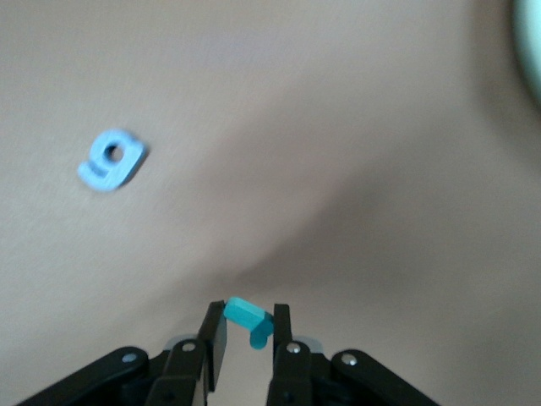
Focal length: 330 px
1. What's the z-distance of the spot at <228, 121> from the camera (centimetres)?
19.0cm
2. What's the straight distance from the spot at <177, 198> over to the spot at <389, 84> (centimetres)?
14.6cm
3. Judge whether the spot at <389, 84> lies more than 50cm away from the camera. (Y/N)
N
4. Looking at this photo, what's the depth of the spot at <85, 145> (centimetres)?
18.1cm
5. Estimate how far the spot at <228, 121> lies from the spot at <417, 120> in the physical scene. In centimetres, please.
11.8cm
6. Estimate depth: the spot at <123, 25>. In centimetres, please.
17.7cm
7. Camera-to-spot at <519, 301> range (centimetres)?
23.3cm
